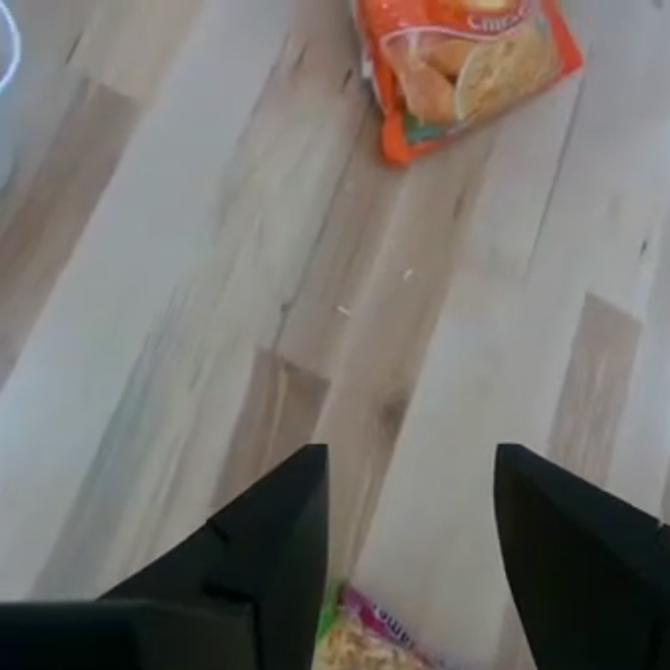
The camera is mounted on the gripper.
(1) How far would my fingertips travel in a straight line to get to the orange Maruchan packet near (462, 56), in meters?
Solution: 0.283m
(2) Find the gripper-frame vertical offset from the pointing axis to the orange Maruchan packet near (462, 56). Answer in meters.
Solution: up by 0.091m
